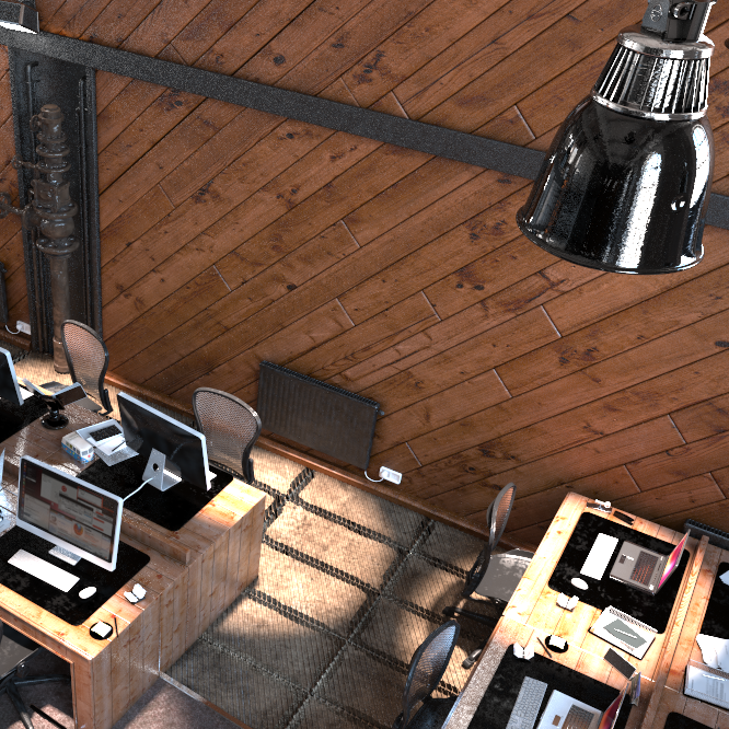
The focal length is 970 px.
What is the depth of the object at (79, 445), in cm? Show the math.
Edge pixels: (63, 436), (92, 459)
Actual size ≈ 25.0 cm
Size in pixels = √((92 - 63)² + (459 - 436)²) = 37 px
Depth = focal length × actual size / size in pixels = 970 × 25.0 / 37 = 655.4 cm
